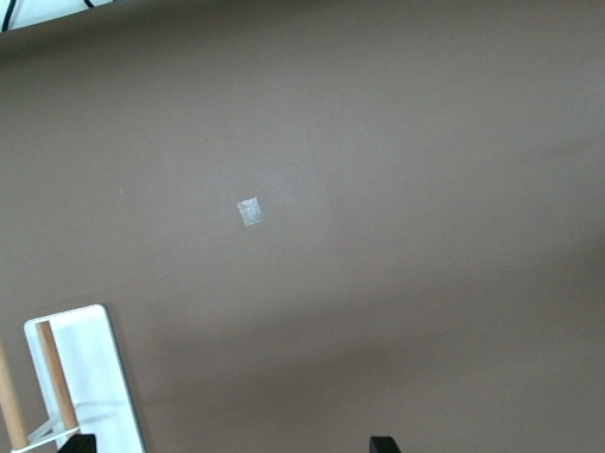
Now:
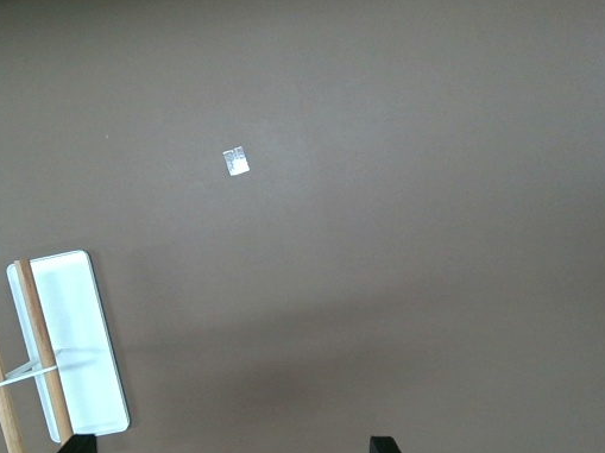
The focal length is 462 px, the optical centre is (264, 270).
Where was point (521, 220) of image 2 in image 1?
[535, 260]
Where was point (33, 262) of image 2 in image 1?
[51, 319]
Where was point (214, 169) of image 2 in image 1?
[229, 220]
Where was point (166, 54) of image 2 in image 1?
[178, 108]
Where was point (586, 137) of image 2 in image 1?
[596, 177]
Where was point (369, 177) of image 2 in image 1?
[382, 223]
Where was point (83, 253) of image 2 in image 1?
[100, 307]
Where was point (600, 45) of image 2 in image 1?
out of view
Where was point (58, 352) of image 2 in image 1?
[77, 406]
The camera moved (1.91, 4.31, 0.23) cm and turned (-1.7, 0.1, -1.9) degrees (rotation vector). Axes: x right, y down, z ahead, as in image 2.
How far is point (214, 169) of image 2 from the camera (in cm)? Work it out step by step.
Same point in image 1: (229, 220)
Lens distortion: small
With the camera's turn undone = (229, 220) rotated by (1.7, -0.1, 1.9) degrees = (230, 205)
Parallax in y = 205 − 169 = 36 px
Pixels from centre = 205 − 270 = -65 px
Depth = (focal length × move down − pixels from centre × move ahead) ÷ parallax = (462 × 4.31 − (-65) × 0.23) ÷ 36 = (1991.22 − (-14.95)) ÷ 36 = 2006.17 ÷ 36 = 55.7 cm
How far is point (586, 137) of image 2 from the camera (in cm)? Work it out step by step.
Same point in image 1: (596, 177)
Lens distortion: small
With the camera's turn undone = (596, 177) rotated by (1.7, -0.1, 1.9) degrees = (600, 174)
Parallax in y = 174 − 137 = 37 px
Pixels from centre = 174 − 270 = -96 px
Depth = (focal length × move down − pixels from centre × move ahead) ÷ parallax = (462 × 4.31 − (-96) × 0.23) ÷ 37 = (1991.22 − (-22.08)) ÷ 37 = 2013.3 ÷ 37 = 54.4 cm
